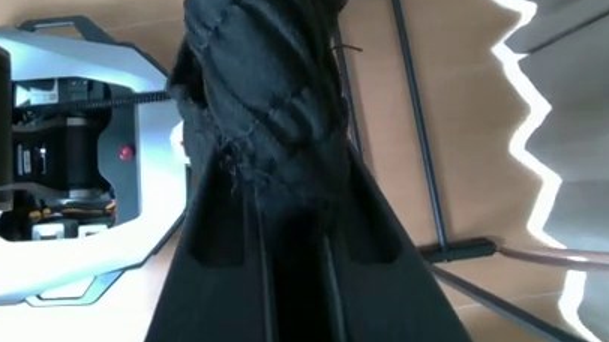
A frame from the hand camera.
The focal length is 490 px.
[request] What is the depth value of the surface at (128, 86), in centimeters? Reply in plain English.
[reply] The surface at (128, 86) has a depth from the camera of 89.4 cm.
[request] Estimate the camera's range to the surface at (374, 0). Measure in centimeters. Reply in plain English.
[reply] As far as I can tell, the surface at (374, 0) is 120.3 cm from the camera.
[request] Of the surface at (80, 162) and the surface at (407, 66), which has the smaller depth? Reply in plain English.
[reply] When the surface at (80, 162) and the surface at (407, 66) are compared by distance to the camera, the closer is the surface at (80, 162).
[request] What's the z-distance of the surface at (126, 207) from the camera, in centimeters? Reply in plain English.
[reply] The surface at (126, 207) lies at roughly 97.7 cm from the camera.
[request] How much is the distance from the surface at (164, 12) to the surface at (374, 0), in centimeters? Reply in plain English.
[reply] The distance from the surface at (164, 12) to the surface at (374, 0) is 52.2 cm.
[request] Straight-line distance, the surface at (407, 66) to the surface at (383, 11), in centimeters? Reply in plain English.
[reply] The surface at (407, 66) and the surface at (383, 11) sit about 15.2 cm from each other.
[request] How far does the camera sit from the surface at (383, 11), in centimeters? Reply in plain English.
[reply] As far as I can tell, the surface at (383, 11) is 120.5 cm from the camera.
